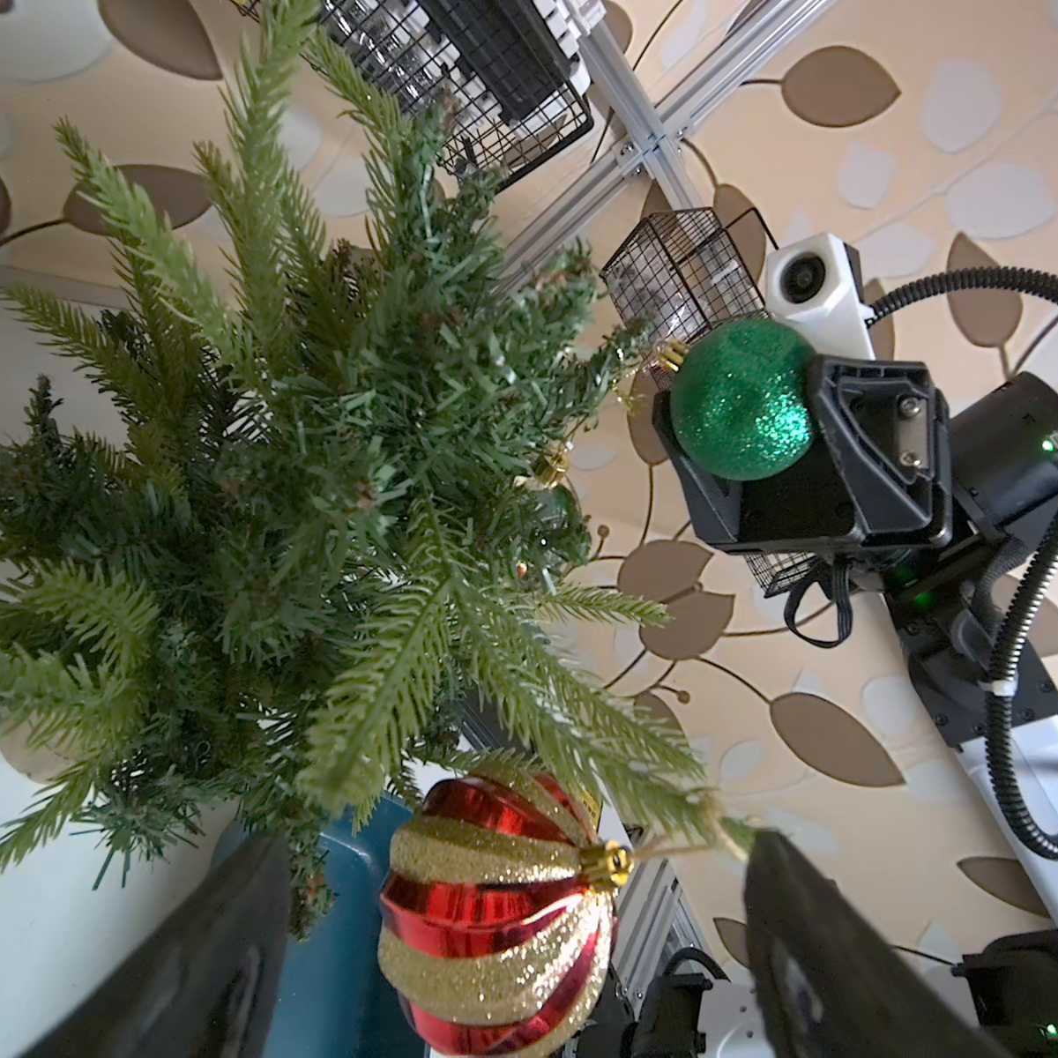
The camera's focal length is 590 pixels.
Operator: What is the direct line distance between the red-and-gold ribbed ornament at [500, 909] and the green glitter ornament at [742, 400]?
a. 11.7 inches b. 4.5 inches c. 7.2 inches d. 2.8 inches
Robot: c
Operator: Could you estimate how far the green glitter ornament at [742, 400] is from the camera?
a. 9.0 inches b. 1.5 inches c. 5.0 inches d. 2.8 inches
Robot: a
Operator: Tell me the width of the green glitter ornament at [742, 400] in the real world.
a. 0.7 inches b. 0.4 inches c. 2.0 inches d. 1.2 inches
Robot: c
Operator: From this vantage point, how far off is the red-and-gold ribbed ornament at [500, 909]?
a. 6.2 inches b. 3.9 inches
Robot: a
